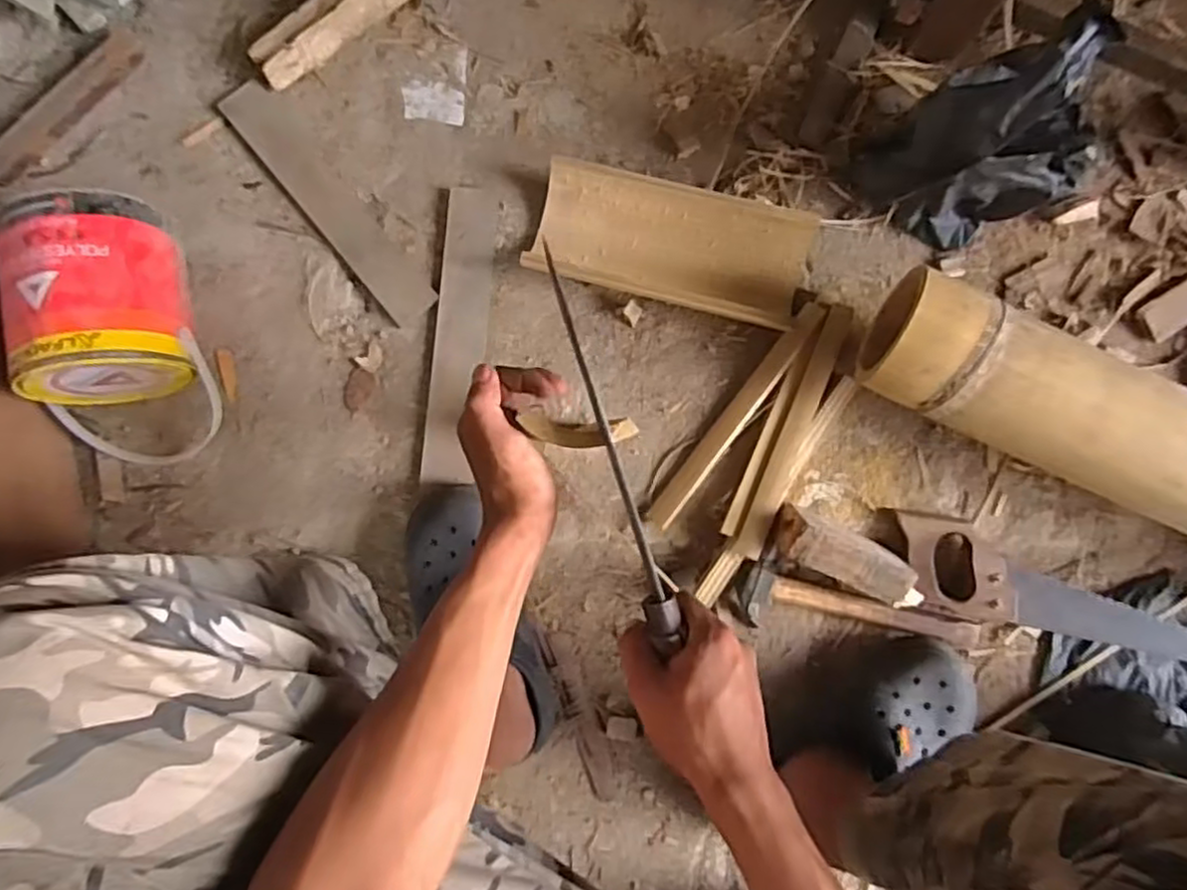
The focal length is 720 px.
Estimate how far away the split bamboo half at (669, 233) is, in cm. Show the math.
Opposite edges: (541, 211), (806, 274)
True size ~ 28.1 cm
Size in the image = sqrt((806 - 541)**2 + (274 - 211)**2) = 272 px
Depth = focal length * true size / size in the image = 720 * 28.1 / 272 = 74.4 cm
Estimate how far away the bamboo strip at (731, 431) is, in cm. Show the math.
Opposite edges: (822, 305), (647, 531)
True size ~ 29.1 cm
Size in the image = sqrt((822 - 647)**2 + (531 - 305)**2) = 286 px
Depth = focal length * true size / size in the image = 720 * 29.1 / 286 = 73.3 cm
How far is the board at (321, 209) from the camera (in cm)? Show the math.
Opposite edges: (237, 88), (424, 315)
True size ~ 31.9 cm
Size in the image = sqrt((424 - 237)**2 + (315 - 88)**2) = 294 px
Depth = focal length * true size / size in the image = 720 * 31.9 / 294 = 78.1 cm
